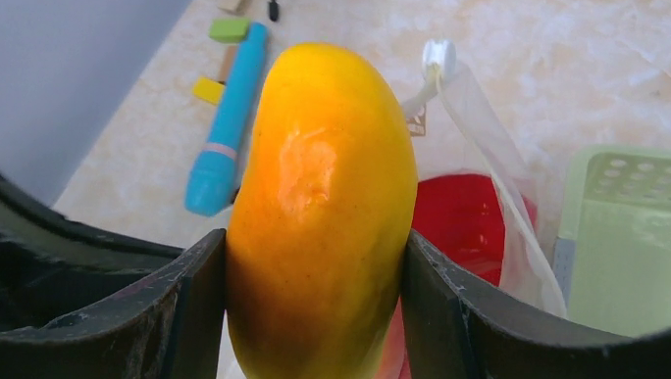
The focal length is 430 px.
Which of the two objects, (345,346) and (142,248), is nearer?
(345,346)

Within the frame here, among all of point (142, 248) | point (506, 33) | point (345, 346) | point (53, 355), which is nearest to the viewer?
point (53, 355)

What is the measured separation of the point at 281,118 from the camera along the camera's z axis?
123 millimetres

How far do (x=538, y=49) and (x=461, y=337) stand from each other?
38.6cm

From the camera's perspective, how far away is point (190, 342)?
9.3 centimetres

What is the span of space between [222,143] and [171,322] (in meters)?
0.371

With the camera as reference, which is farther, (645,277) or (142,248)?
(645,277)

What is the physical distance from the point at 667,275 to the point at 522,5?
270 millimetres

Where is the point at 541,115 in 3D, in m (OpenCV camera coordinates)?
(0.180, -0.065, 0.371)

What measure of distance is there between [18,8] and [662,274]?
67.4 cm

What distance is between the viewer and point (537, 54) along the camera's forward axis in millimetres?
390

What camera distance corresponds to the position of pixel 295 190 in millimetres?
116

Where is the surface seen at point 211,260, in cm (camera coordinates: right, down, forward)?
(-3.3, 1.9, 11.3)

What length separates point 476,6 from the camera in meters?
0.428

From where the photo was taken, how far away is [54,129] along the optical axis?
55.7cm

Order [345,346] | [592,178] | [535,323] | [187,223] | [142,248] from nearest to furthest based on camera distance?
[535,323], [345,346], [142,248], [592,178], [187,223]

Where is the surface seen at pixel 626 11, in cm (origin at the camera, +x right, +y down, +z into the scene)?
(26.0, -16.0, 37.7)

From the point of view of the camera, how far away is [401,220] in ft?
0.419

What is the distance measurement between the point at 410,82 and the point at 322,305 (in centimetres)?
34.4

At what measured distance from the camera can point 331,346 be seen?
0.123 m

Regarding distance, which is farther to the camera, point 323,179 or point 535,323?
point 323,179

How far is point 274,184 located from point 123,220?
0.437 meters

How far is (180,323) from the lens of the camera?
0.281 ft
